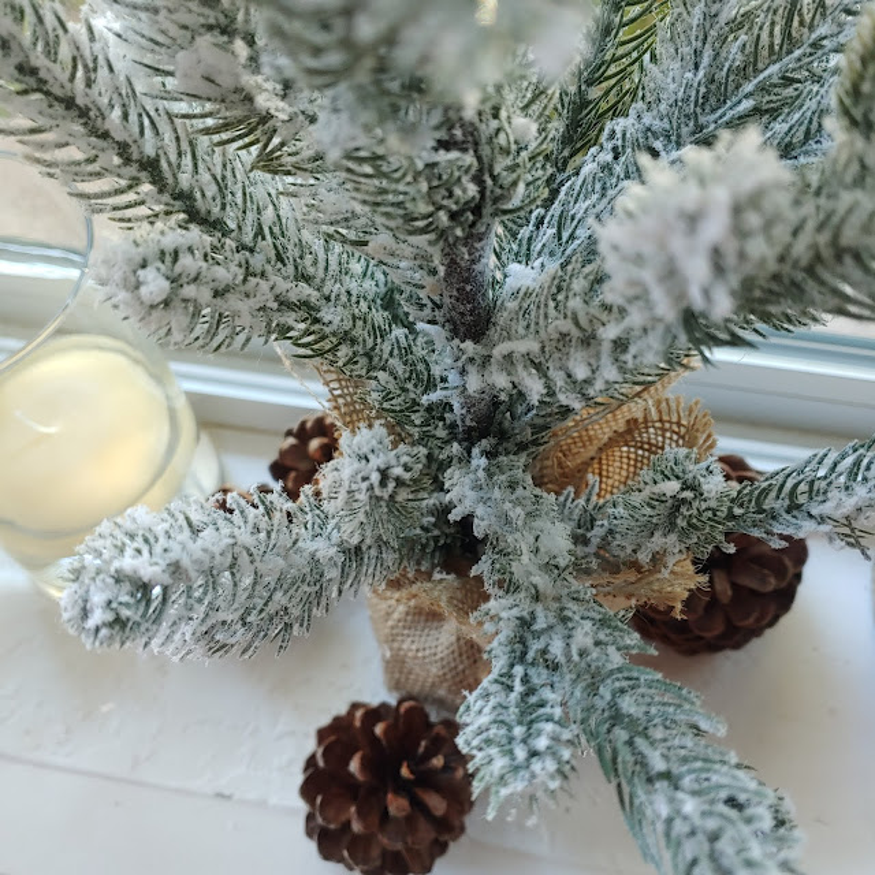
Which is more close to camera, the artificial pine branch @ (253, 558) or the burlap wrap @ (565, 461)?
artificial pine branch

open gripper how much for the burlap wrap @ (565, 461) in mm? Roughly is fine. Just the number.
111

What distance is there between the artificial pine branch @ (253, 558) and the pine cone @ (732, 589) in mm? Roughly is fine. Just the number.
194

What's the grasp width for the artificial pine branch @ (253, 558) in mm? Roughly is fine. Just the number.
37

